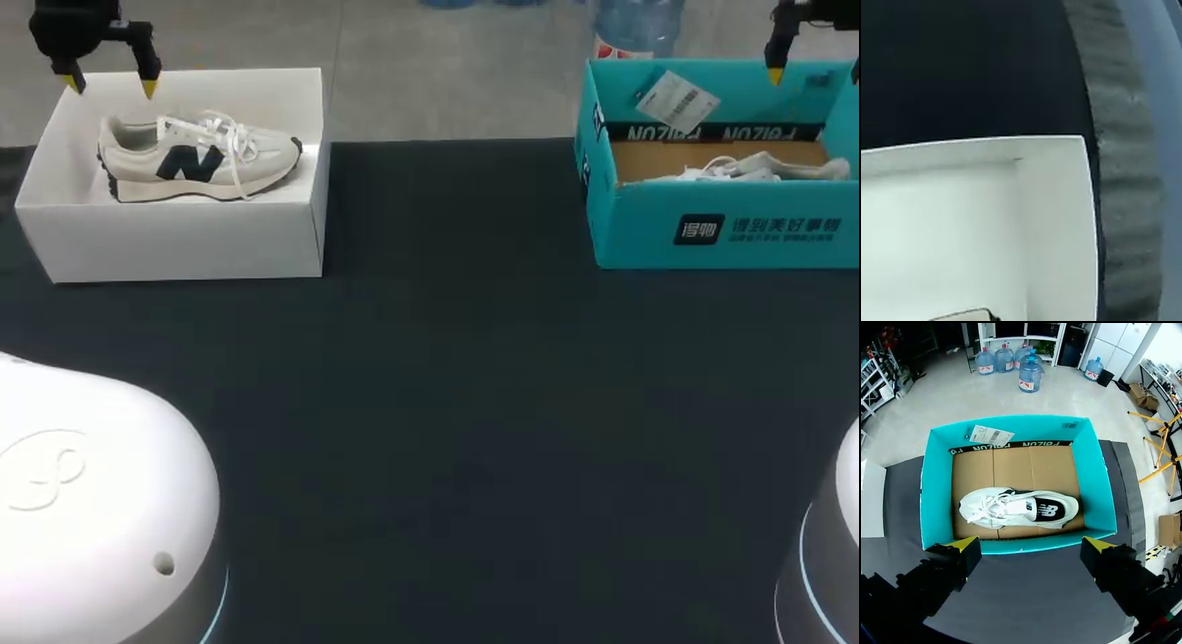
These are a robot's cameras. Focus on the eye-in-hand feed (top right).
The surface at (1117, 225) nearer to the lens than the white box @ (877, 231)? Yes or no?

no

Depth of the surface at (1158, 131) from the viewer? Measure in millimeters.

Close to 469 millimeters.

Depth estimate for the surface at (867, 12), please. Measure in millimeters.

332 millimeters or so.

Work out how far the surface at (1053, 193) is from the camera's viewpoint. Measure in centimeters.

Maybe 28 centimeters.

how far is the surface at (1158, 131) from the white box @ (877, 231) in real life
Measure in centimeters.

The distance is about 44 centimeters.

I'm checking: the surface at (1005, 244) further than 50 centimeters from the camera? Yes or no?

no

